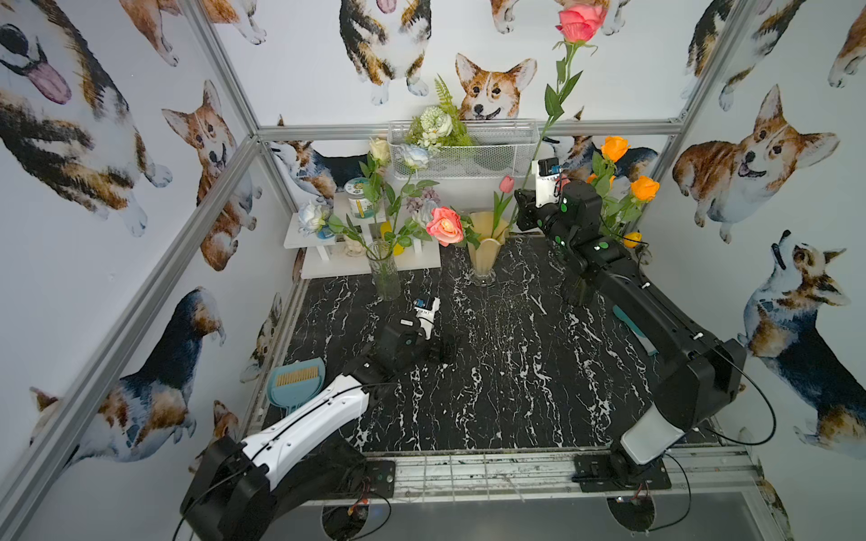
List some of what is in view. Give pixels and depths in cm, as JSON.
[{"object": "green fern white flower bouquet", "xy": [440, 126], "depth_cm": 78.9}, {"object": "clear ribbed glass vase", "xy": [388, 284], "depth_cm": 101.1}, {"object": "small glass jar under shelf", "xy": [351, 248], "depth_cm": 117.4}, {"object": "yellow bottle under shelf", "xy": [398, 250], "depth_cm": 115.4}, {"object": "white tiered shelf", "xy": [356, 235], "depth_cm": 89.0}, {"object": "clear jar green lid", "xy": [359, 204], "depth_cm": 93.3}]
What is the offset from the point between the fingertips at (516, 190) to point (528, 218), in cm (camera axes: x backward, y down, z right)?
7.3, 7.3, 1.1
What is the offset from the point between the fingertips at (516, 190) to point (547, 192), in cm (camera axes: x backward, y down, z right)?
9.7, 2.5, 4.3
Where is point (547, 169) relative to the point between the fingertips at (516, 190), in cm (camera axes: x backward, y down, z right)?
13.2, -1.0, 3.3
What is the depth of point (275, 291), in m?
1.063
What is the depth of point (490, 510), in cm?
73.9
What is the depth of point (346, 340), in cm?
97.9
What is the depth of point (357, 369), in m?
0.591
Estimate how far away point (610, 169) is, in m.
0.854
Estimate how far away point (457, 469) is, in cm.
77.2
